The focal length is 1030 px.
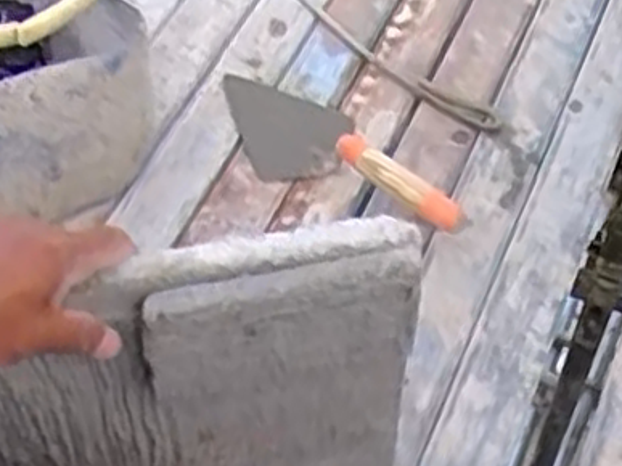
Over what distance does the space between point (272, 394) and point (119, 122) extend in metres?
0.41

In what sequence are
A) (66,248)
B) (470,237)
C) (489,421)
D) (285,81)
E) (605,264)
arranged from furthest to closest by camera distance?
(605,264), (285,81), (470,237), (489,421), (66,248)

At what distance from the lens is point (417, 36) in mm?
1318

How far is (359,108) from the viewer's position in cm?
123.6

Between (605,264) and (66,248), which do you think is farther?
(605,264)

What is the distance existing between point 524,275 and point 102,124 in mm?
455

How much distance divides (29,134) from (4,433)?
37.1 centimetres

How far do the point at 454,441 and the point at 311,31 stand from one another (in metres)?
0.60

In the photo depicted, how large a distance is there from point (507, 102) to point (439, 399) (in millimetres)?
432

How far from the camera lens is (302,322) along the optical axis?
25.57 inches

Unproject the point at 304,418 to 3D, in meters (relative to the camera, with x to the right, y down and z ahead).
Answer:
(-0.005, 0.145, 0.798)

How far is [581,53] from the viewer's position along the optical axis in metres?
1.29

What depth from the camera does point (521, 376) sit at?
1.00 m

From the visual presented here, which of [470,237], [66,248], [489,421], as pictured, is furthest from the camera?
[470,237]

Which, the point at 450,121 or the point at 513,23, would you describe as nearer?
the point at 450,121

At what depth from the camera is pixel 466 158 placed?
1171 mm

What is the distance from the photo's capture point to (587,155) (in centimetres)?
117.9

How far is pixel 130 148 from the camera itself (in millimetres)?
1078

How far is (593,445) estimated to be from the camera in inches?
37.13

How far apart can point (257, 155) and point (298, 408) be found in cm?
46.9

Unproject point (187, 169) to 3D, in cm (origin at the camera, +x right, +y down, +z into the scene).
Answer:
(-13.8, -7.0, 118.1)

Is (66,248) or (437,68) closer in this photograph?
(66,248)

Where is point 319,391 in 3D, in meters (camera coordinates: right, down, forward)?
(0.006, 0.120, 0.778)
